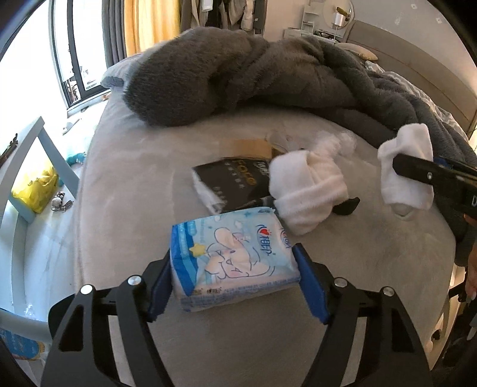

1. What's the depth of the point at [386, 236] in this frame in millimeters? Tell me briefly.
148 mm, roughly.
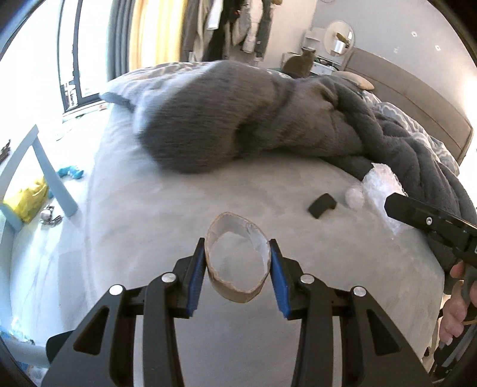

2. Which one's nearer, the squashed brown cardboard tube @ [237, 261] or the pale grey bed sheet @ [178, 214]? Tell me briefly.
Should be the squashed brown cardboard tube.
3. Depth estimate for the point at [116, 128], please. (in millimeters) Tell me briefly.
302 mm, roughly.
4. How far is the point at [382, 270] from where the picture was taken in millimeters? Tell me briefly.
It's about 172 mm away.
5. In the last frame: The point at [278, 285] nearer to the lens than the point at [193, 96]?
Yes
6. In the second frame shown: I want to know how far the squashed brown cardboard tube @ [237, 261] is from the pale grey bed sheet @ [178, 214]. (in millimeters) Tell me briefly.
About 78 mm.
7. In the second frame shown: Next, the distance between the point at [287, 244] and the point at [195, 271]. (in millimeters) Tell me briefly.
Just about 125 mm.
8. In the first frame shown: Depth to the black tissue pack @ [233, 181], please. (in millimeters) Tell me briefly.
Maybe 152 mm.
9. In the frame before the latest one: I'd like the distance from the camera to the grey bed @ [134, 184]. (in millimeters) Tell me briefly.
About 162 mm from the camera.
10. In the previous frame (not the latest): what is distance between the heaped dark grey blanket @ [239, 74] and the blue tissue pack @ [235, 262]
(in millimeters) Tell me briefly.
Somewhere around 228 mm.
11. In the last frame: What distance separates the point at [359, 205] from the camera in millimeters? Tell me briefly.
Its depth is about 242 mm.
